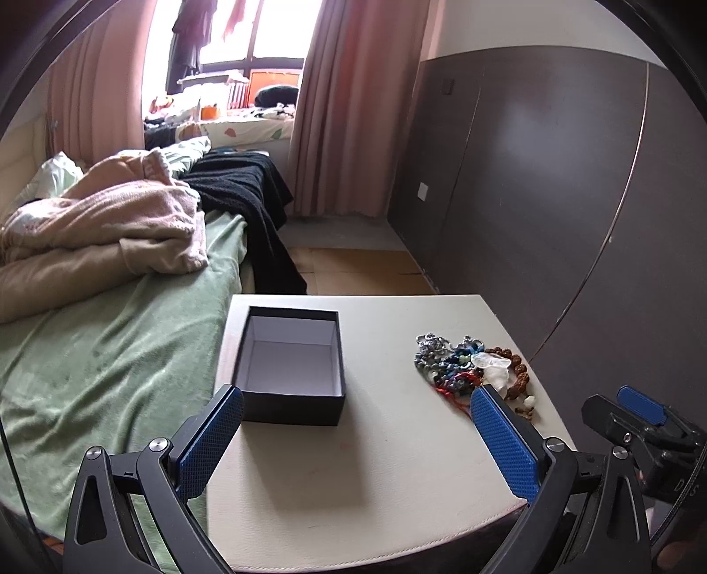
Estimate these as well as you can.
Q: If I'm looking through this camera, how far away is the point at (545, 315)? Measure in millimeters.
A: The distance from the camera to the point at (545, 315) is 638 millimeters.
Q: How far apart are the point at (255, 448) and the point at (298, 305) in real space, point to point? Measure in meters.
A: The distance from the point at (255, 448) to the point at (298, 305) is 0.214 meters.
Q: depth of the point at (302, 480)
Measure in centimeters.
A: Along the camera's viewing axis, the point at (302, 480) is 20.5 centimeters out.
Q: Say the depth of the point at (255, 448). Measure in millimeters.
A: The camera is separated from the point at (255, 448) by 219 millimeters.
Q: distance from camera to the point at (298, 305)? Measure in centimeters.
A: From the viewpoint of this photo, the point at (298, 305) is 38.4 centimeters away.
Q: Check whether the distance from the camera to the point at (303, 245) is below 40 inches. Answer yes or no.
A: No
